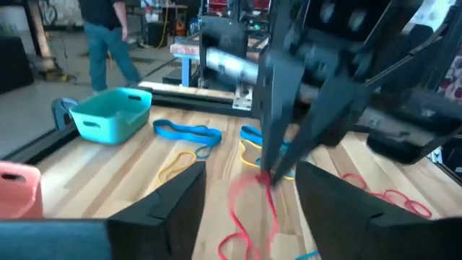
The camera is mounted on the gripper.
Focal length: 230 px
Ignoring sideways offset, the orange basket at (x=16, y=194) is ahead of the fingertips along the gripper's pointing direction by 14.2 cm.
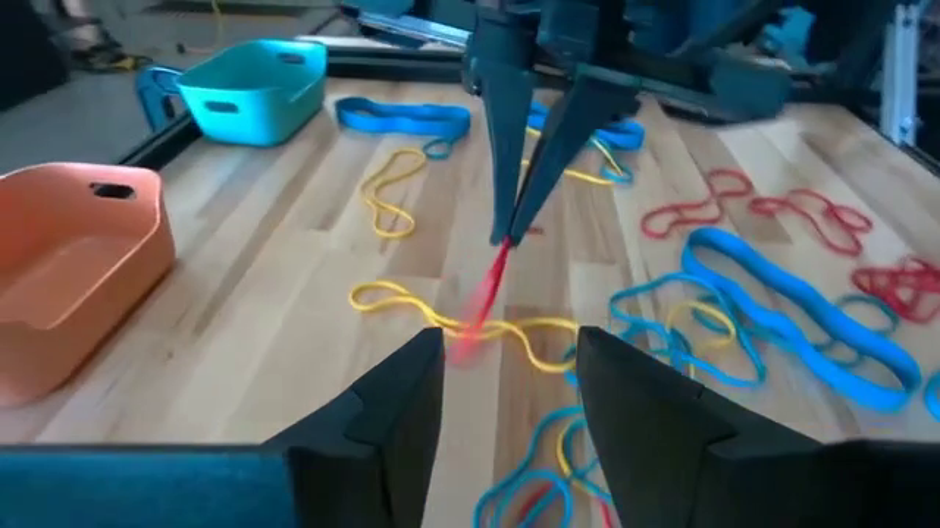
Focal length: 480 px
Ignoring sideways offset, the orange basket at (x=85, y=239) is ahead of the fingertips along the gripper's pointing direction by 22.3 cm.
